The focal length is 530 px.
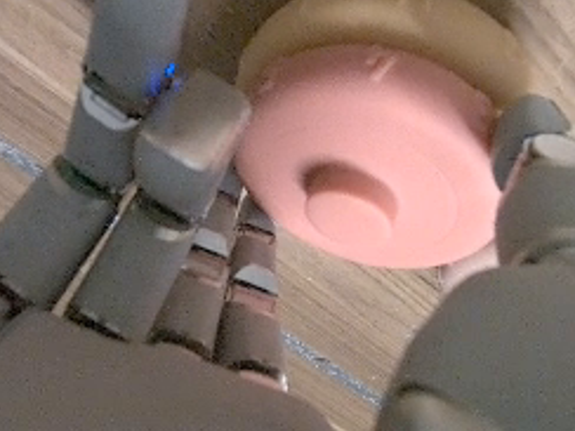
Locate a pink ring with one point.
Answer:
(371, 163)

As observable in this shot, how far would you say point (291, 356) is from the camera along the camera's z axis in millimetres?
331

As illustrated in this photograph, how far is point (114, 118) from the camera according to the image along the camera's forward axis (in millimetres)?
92

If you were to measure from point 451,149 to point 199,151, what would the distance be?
57 mm

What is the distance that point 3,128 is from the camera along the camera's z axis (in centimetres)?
22.1

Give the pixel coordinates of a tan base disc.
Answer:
[392, 24]

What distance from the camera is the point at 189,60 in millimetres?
167

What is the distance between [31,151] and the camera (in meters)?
0.229

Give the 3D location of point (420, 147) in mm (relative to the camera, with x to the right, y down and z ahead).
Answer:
(28, -14, 119)

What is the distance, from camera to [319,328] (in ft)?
0.961

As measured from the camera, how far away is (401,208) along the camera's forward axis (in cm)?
13.2

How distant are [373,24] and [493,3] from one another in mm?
32

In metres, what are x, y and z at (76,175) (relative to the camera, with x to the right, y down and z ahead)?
(-0.042, -0.007, 0.099)

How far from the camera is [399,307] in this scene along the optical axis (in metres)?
0.252
